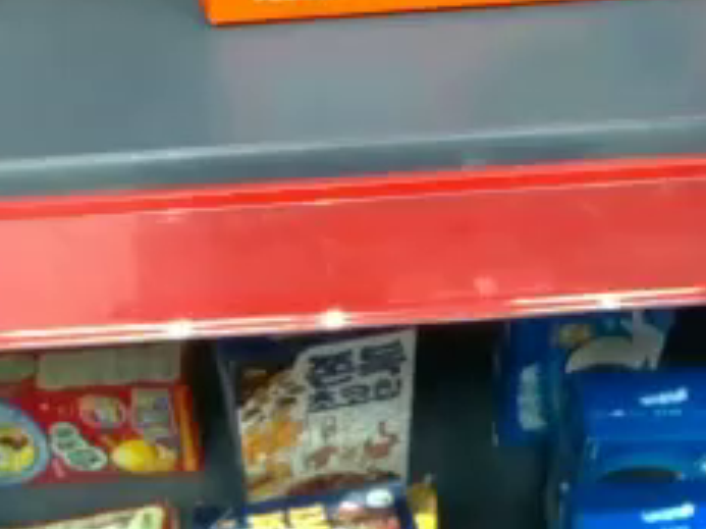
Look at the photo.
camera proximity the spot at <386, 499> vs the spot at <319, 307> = spot at <319, 307>
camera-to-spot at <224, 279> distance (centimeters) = 24.9
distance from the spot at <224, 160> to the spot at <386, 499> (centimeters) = 25.3
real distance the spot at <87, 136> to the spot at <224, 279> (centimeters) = 5.5
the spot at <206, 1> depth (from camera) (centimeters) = 29.0
